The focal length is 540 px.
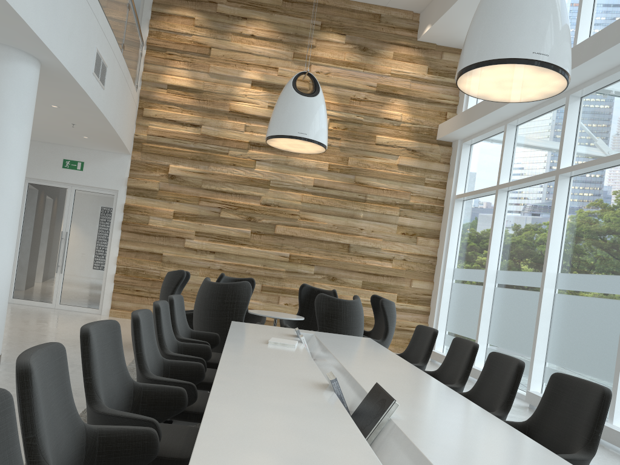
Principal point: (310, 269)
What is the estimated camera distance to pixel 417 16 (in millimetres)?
10605

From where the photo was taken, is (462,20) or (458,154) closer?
(462,20)

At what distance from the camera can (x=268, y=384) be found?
2.89m

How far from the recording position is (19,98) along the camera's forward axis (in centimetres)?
519

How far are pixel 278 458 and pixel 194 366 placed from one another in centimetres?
210

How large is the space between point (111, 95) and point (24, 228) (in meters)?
4.03

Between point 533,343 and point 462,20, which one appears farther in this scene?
point 462,20

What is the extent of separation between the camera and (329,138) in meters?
10.5

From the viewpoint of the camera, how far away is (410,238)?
10.6 meters

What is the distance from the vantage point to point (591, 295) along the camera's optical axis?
21.6ft

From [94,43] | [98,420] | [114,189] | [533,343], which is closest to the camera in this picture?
[98,420]

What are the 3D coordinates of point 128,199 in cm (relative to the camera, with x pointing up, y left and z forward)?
(134, 346, 1021)

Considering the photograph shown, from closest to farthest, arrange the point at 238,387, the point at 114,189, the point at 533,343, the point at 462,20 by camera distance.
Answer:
the point at 238,387 → the point at 533,343 → the point at 462,20 → the point at 114,189

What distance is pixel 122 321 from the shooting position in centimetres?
972

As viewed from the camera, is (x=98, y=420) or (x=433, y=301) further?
(x=433, y=301)

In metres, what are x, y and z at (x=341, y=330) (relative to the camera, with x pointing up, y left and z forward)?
(-0.71, -0.37, 6.20)

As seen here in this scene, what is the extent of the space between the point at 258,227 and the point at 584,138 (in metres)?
5.75

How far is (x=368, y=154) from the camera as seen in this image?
10.6 metres

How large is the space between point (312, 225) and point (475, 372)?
410 cm

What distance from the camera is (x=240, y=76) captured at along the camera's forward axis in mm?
10303

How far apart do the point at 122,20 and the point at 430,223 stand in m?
6.44

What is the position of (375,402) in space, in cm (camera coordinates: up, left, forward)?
(-66, -33, 267)

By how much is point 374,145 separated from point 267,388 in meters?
8.46
